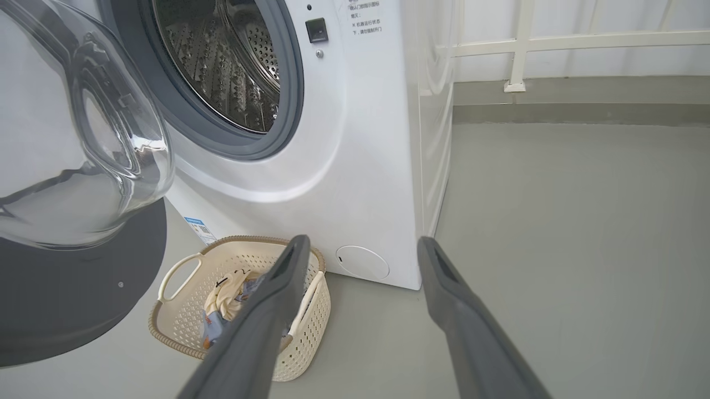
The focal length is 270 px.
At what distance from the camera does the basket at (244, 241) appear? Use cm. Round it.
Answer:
Approximately 53 centimeters
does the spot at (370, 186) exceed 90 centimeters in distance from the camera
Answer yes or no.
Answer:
No
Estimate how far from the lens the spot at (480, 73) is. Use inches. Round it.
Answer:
Approximately 39 inches
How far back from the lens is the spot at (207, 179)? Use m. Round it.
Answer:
Approximately 0.51 meters
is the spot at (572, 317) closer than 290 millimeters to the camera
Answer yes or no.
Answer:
No
